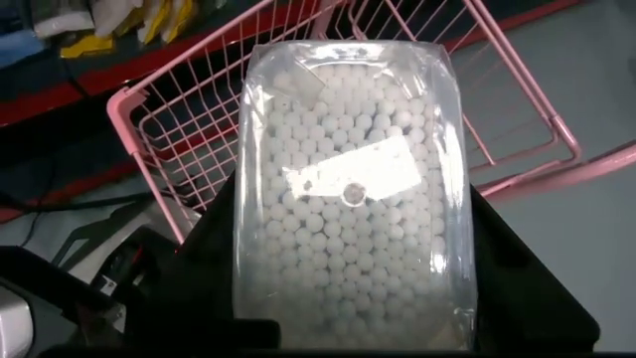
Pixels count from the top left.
From where the picture was taken, the spot at 598,312 is about 108 centimeters away.
The spot at 631,307 sits 108 centimeters from the camera.
The spot at 591,123 is at a depth of 116 centimeters.
The spot at 630,235 sits 107 centimeters from the camera.
Going straight from the spot at 598,312 to the spot at 631,307 covers 11 centimeters.
The z-distance from the camera to the spot at 112,168 is 108 centimeters.
From the look of it, the spot at 626,29 is 116 centimeters from the camera.
The spot at 630,235 and the spot at 568,246 sit about 21 centimeters from each other.
